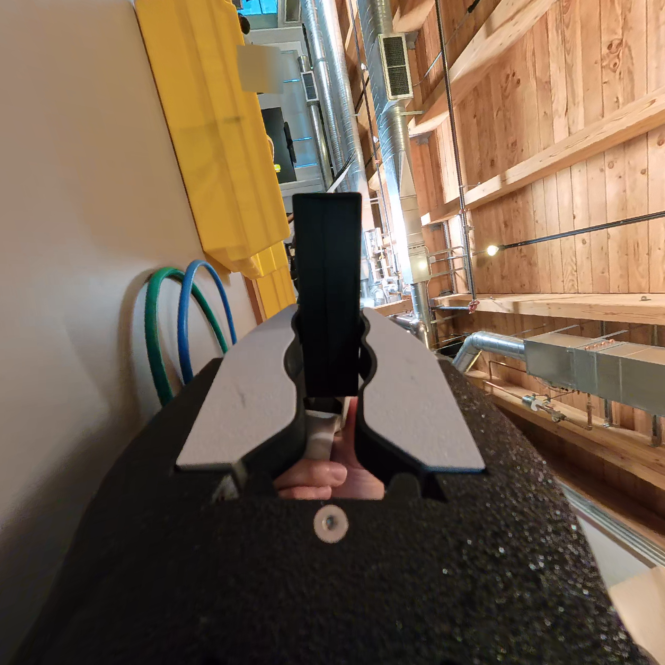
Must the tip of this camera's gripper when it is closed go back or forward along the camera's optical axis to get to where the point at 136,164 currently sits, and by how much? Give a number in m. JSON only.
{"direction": "forward", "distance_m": 0.055}

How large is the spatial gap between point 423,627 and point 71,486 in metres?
0.103

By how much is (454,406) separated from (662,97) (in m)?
2.673

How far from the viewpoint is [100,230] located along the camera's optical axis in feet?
0.436

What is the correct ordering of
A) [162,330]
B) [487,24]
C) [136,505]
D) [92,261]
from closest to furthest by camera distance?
[136,505], [92,261], [162,330], [487,24]

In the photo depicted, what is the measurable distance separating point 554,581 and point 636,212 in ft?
10.413

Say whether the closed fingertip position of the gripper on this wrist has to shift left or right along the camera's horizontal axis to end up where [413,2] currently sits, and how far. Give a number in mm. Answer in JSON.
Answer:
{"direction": "right", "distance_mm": 975}

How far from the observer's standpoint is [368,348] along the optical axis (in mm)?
97

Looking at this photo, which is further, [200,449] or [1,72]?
[1,72]

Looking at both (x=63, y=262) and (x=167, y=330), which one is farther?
(x=167, y=330)

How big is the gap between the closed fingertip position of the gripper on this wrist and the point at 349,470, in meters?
0.133

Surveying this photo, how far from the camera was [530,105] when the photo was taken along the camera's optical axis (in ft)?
8.605

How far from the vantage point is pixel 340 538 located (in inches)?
1.90

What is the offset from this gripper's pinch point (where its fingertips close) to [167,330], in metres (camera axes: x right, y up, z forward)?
(-0.105, -0.009, 0.036)

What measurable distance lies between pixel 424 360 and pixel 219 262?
37.3cm

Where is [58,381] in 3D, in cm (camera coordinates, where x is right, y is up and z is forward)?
(-8.8, -1.6, 8.9)

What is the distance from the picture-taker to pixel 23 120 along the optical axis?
0.102m

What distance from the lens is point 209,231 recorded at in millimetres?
323

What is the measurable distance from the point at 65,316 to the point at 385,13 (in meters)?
5.004

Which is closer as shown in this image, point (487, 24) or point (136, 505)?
point (136, 505)

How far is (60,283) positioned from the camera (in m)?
0.100

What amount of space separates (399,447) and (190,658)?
4.8 cm

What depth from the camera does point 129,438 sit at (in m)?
0.115

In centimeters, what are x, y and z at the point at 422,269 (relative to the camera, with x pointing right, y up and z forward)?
(126.4, 88.3, 393.9)

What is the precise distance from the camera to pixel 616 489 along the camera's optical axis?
266.1cm

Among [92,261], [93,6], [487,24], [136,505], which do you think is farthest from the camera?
[487,24]

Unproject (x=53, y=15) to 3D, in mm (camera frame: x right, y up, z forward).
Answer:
(-140, 159, 140)
